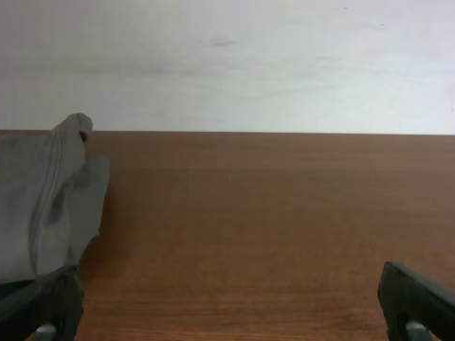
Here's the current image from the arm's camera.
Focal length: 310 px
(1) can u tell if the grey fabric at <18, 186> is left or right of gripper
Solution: Left.
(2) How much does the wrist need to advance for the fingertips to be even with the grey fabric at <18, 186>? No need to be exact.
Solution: Roughly 19 centimetres.
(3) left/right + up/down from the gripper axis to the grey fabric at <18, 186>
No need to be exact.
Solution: 21 centimetres to the left, 7 centimetres down.
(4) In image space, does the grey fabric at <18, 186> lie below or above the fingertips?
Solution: Above.
